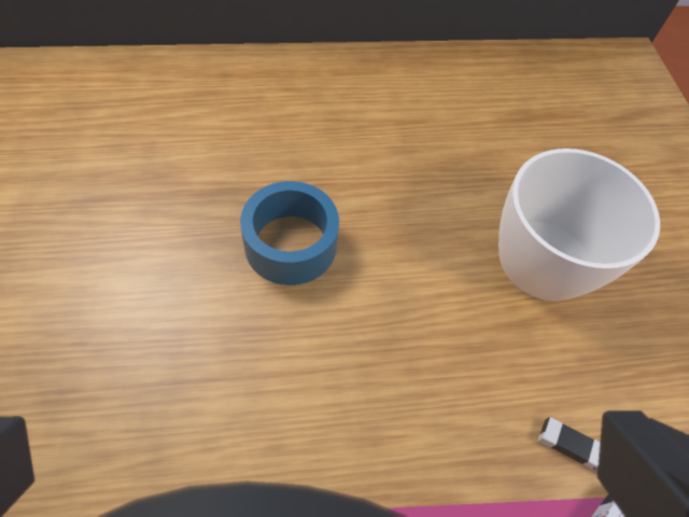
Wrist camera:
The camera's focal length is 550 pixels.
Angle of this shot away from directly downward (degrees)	31 deg
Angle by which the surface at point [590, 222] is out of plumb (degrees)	15 deg
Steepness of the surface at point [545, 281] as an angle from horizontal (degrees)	80 deg
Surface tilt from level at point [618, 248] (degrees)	79 deg
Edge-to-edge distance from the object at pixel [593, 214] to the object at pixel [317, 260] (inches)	6.5 inches
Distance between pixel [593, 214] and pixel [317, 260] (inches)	12.2 inches
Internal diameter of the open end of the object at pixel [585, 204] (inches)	5.2 inches
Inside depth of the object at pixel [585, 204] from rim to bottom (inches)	3.9 inches
